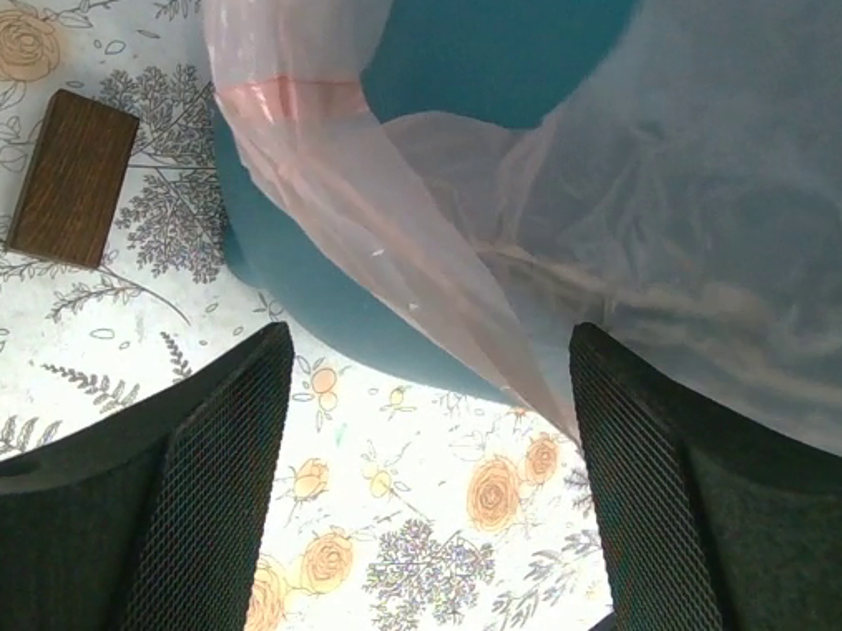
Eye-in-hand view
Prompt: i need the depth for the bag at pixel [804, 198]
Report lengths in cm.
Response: 12.7cm

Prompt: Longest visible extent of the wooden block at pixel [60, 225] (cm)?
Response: 5.8cm

